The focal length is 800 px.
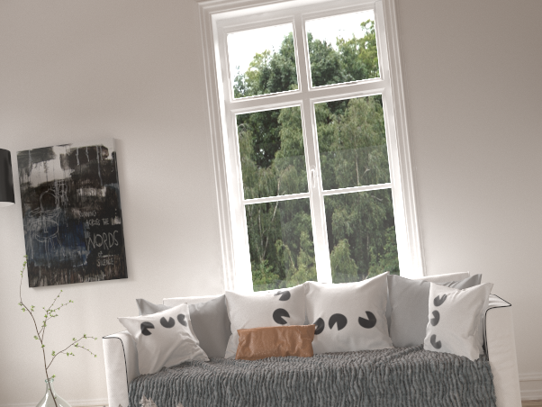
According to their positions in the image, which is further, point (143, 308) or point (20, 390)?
point (20, 390)

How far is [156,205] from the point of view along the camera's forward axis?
16.6 ft

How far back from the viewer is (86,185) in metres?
5.12

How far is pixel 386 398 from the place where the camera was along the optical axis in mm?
3596

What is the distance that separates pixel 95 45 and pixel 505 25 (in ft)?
8.28

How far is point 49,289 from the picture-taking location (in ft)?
17.0

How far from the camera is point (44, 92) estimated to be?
17.2 feet

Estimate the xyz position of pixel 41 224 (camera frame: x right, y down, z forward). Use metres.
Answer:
(-1.50, 0.14, 5.16)

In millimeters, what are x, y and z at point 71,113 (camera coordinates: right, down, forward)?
(-1307, -592, 5201)

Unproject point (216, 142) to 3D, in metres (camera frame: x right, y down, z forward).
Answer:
(-0.34, -0.38, 5.03)

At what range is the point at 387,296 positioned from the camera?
4247 millimetres

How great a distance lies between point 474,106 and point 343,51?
899mm

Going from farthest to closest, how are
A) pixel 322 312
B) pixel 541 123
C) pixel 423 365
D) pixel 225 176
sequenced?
1. pixel 225 176
2. pixel 541 123
3. pixel 322 312
4. pixel 423 365

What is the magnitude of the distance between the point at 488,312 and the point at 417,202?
130 centimetres

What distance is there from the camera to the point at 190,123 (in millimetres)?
5055

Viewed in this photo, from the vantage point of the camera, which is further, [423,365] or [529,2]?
[529,2]

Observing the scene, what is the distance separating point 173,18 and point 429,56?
1611 mm

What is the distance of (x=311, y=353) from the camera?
3.97 meters

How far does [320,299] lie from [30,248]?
209 centimetres

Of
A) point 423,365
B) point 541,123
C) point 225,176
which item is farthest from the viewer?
point 225,176

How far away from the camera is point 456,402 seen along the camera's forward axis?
11.6 ft

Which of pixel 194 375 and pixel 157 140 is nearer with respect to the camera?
pixel 194 375

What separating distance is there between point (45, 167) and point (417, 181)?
93.4 inches
